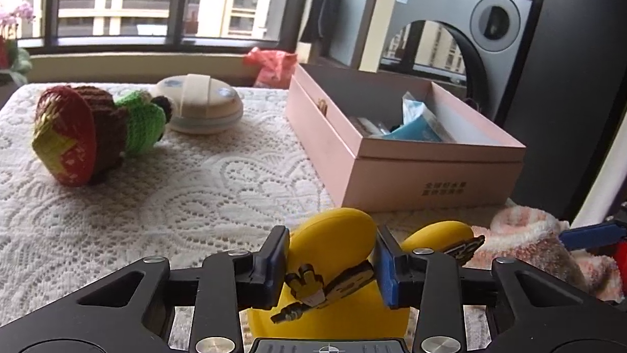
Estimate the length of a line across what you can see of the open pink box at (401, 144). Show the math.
Real size ≈ 24.7 cm
Edges: (293, 130), (522, 161)
Size in the image = √((522 - 293)² + (161 - 130)²) = 231 px
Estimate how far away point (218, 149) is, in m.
0.362
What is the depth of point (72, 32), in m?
1.579
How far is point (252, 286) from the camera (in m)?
0.091
